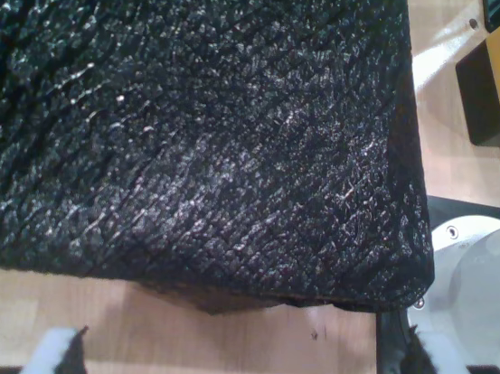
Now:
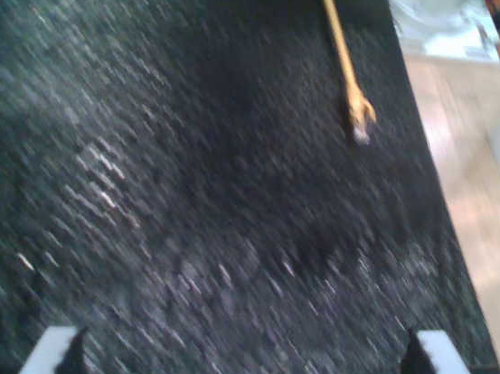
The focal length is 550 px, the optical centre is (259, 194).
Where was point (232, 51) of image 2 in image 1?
out of view
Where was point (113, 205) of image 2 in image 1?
out of view
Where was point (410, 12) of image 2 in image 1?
out of view
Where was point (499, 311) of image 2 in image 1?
[443, 95]
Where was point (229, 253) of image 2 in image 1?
out of view
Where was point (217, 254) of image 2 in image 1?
out of view
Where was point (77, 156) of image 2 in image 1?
out of view
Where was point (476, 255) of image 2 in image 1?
[432, 39]
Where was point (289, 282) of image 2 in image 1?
out of view
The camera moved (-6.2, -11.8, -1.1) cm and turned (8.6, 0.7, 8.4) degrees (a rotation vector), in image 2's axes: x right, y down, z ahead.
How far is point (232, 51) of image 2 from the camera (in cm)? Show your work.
In image 1: out of view, so can't triangulate
Depth by eye ~ 38.5 cm
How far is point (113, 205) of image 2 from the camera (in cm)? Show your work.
In image 1: out of view, so can't triangulate
Depth by eye ~ 29.8 cm
